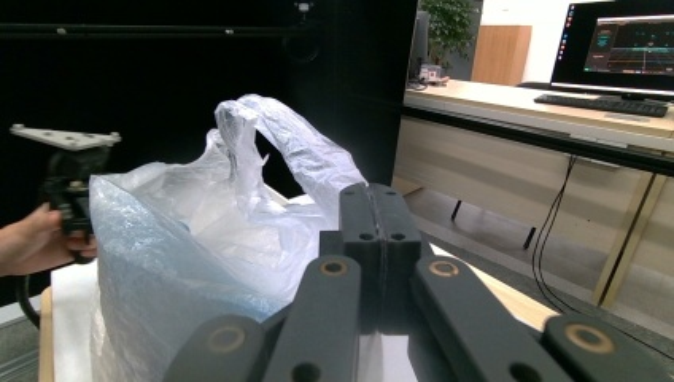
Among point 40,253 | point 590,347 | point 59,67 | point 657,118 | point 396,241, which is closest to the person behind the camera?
point 590,347

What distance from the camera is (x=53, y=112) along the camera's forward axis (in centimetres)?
102.8

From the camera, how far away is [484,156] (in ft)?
5.085

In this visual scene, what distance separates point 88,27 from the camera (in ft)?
3.328

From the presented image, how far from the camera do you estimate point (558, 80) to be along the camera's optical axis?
5.076 feet

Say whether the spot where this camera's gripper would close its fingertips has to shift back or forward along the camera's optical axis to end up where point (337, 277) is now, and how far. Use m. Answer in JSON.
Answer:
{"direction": "back", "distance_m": 0.046}

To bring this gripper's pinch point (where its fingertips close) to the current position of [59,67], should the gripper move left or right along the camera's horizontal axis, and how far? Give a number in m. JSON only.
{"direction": "left", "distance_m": 0.820}

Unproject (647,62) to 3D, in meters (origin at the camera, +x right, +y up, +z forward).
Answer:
(1.196, 0.491, 1.322)

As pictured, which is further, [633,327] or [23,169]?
[633,327]

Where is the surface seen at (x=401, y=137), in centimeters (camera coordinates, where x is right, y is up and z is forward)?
(34.9, 28.4, 186.2)

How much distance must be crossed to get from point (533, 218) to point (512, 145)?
0.324 meters

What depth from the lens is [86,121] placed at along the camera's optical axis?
1087mm

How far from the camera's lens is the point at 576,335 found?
52 millimetres

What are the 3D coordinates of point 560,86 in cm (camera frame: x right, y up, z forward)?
(102.0, 47.3, 156.4)

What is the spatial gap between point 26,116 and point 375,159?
4.005 ft

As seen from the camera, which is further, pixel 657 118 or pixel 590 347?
pixel 657 118

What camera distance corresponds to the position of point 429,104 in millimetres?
1558

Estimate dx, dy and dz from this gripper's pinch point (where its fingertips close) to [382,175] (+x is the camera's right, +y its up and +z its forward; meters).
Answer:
(0.200, 0.074, 1.471)

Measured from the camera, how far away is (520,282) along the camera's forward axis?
4.972ft

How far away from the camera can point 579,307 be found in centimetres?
137.5

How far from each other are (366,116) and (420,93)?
353 millimetres

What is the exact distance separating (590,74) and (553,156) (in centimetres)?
45.1

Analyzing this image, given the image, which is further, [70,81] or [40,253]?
[70,81]

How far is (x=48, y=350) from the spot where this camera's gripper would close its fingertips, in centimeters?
52.2

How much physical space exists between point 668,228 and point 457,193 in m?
0.769

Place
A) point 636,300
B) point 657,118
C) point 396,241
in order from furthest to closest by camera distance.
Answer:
1. point 636,300
2. point 657,118
3. point 396,241
